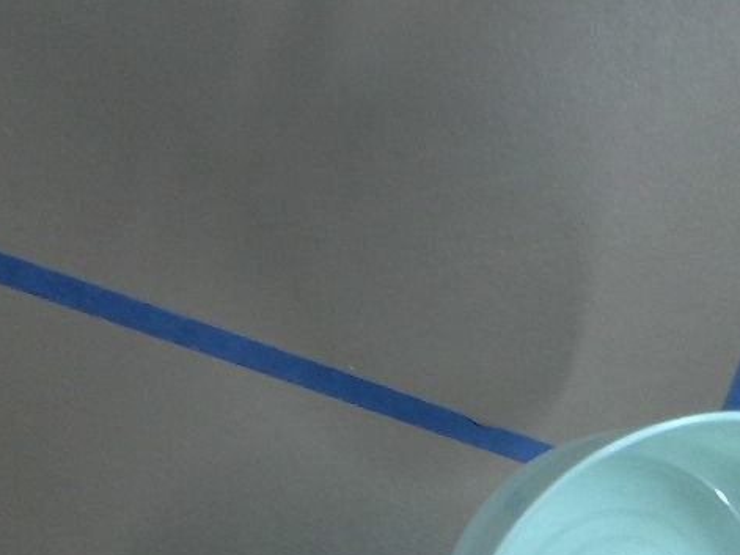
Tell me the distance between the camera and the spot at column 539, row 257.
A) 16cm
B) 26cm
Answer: B
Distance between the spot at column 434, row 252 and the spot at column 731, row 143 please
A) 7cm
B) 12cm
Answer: B
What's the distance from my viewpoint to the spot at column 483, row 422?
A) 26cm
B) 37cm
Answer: A
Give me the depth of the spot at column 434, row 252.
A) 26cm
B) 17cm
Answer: A
